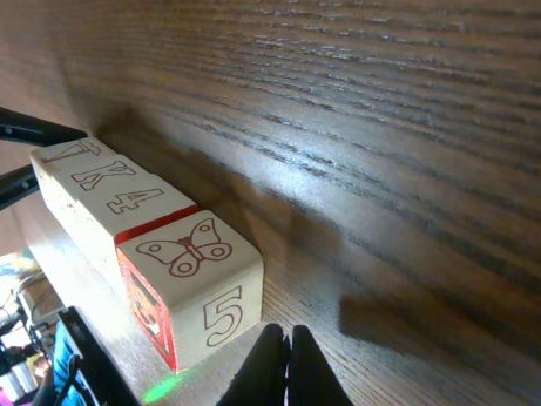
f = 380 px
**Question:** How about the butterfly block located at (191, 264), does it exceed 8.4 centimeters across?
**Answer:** no

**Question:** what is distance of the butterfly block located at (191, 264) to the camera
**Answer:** about 10.1 centimeters

